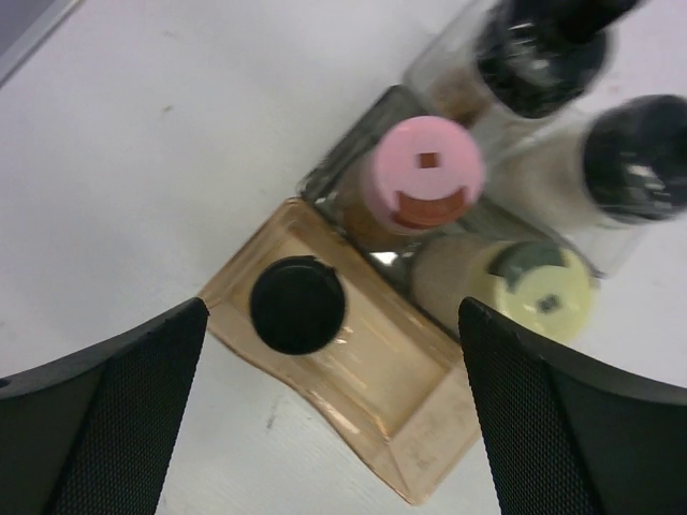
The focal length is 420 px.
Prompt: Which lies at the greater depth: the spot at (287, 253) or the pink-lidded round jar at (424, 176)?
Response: spot at (287, 253)

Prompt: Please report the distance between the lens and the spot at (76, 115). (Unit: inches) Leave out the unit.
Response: 10.3

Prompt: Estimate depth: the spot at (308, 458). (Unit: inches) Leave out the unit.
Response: 10.9

